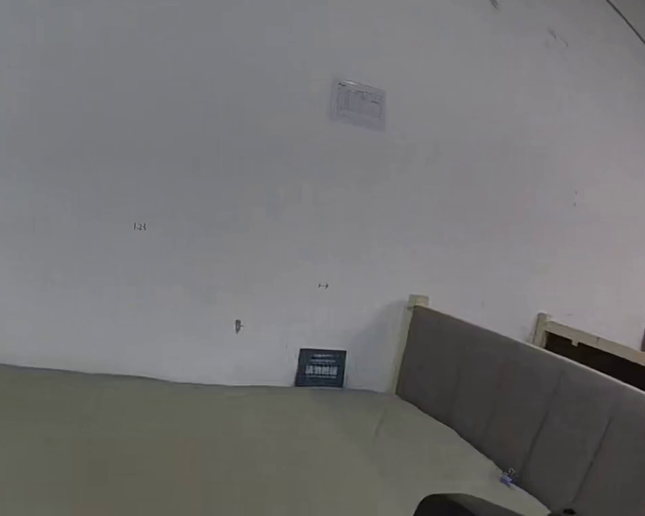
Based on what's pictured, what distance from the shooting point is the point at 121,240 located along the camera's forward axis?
1.05 metres

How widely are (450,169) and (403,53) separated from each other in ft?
1.53

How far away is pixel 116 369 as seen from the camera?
1050mm

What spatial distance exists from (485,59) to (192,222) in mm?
1439

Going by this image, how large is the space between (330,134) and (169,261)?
67.4cm

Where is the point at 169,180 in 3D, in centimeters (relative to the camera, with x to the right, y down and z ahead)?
(-45.0, -24.6, 109.3)

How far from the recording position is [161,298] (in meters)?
1.10

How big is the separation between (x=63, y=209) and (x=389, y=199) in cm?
108.2

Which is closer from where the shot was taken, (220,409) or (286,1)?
(220,409)

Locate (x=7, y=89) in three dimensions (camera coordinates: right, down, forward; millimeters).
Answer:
(-958, -608, 883)

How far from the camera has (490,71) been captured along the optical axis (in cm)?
153.4

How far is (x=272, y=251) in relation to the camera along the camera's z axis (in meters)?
1.22

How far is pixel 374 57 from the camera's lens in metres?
1.32

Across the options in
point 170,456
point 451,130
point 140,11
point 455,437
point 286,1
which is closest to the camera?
point 170,456

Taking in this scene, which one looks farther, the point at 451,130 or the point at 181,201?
the point at 451,130

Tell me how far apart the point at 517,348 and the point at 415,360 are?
0.44 metres

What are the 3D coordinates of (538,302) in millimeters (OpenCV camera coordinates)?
(1059, 171, 1712)

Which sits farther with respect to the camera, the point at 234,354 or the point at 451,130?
the point at 451,130

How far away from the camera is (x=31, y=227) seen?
3.074ft

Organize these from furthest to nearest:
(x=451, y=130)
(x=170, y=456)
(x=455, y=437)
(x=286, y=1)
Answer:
1. (x=451, y=130)
2. (x=286, y=1)
3. (x=455, y=437)
4. (x=170, y=456)

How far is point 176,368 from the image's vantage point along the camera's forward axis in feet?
3.67

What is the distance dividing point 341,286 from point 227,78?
780 millimetres

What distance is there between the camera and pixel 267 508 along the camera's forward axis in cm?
56.4
